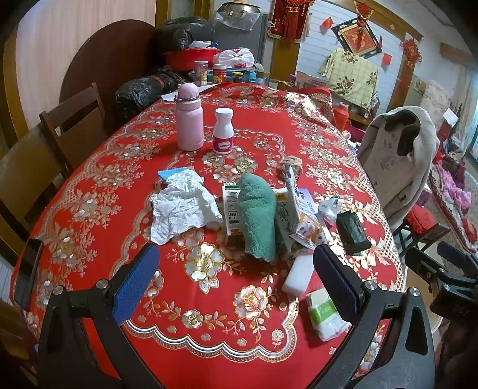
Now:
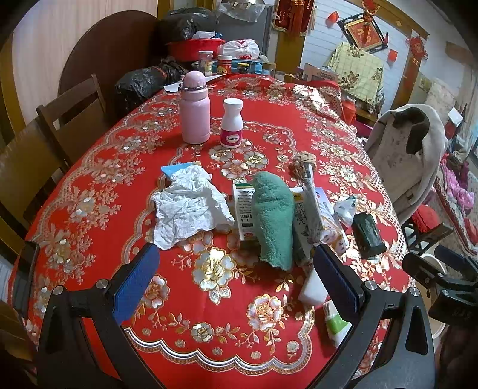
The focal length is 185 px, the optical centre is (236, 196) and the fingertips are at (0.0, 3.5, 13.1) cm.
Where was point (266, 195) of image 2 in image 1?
[250, 194]
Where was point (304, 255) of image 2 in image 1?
[286, 248]
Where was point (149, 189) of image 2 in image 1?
[147, 191]
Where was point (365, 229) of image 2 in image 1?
[349, 226]
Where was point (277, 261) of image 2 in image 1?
[260, 253]
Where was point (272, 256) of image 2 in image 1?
[255, 248]
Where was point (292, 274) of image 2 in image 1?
[276, 267]
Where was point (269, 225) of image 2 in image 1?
[252, 220]
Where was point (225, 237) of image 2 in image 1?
[214, 234]
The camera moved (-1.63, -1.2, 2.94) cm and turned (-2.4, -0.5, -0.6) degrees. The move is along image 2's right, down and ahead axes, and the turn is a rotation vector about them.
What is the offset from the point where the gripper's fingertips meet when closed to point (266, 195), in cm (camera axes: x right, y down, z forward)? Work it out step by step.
Match in image 1: (250, 194)
Lens distortion: too large to triangulate
Estimated depth ≈ 22.7 cm
Right of the camera ≈ 3.8 cm
Down from the camera ≈ 0.0 cm
From the fingertips = (right, down, depth) - fingertips = (3.8, 0.0, 22.7) - (0.0, 3.5, 13.1) = (3.8, -3.5, 9.6) cm
Would closing now pinch that exact spot? no
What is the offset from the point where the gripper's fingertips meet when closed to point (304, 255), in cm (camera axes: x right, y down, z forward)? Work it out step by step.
Match in image 1: (286, 248)
Lens distortion: too large to triangulate
Estimated depth ≈ 21.8 cm
Right of the camera ≈ 8.7 cm
Down from the camera ≈ 7.6 cm
From the fingertips = (right, down, depth) - fingertips = (8.7, 7.6, 21.8) - (0.0, 3.5, 13.1) = (8.7, 4.1, 8.7) cm
Would closing now pinch that exact spot? no
